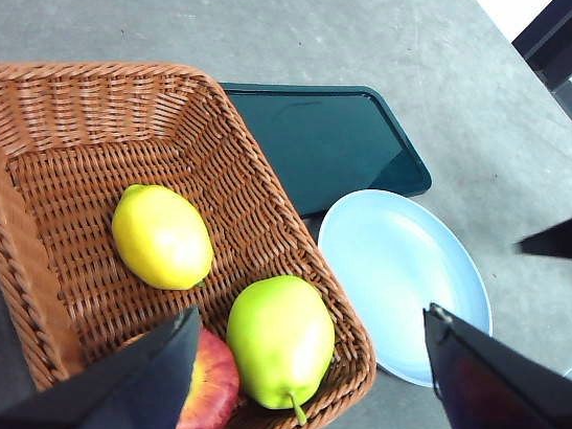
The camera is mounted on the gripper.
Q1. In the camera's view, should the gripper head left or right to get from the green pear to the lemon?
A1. Left

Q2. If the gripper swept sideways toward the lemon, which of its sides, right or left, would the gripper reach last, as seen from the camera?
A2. Left

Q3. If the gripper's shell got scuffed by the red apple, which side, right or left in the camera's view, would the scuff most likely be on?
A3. Left

